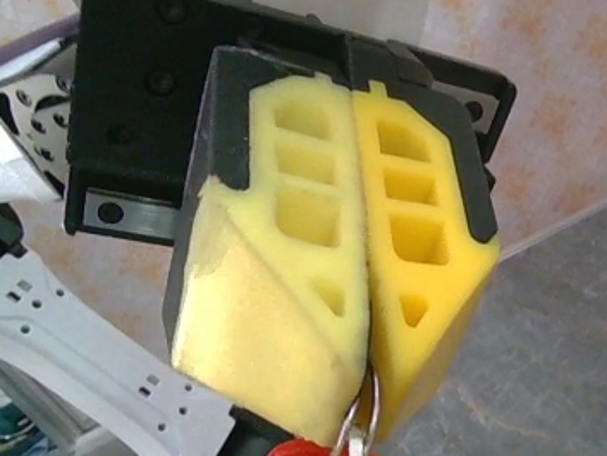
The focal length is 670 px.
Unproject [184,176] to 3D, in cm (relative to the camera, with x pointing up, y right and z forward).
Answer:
(1.2, -2.7, 15.8)

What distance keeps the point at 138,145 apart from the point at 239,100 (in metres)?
0.04

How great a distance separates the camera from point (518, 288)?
69.7cm

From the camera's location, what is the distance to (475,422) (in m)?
0.58

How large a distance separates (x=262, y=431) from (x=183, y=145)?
0.37 m

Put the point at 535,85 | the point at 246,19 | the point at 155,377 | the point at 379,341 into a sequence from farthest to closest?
the point at 535,85 > the point at 155,377 > the point at 246,19 > the point at 379,341

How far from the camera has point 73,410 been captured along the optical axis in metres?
0.82

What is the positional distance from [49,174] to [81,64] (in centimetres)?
16.7

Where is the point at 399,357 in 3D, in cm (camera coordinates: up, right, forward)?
(-1.8, 1.3, 9.2)

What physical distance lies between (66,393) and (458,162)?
0.41 m

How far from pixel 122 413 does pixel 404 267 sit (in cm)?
39.9

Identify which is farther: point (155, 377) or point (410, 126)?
point (155, 377)

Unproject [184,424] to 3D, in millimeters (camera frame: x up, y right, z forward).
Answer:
(-137, -82, 472)

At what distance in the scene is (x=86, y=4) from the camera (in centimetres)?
13.6

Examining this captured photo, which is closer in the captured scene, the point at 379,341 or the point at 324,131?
the point at 379,341

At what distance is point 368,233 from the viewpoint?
0.346 ft

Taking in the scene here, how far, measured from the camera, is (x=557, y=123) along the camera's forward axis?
2.553ft

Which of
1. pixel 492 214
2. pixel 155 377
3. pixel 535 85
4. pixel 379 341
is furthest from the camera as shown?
pixel 535 85

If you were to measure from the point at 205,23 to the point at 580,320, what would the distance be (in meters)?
0.57

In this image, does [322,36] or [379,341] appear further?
[322,36]

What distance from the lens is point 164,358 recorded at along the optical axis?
0.83 metres

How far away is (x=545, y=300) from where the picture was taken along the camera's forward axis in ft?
2.17

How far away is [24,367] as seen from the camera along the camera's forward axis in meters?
0.46
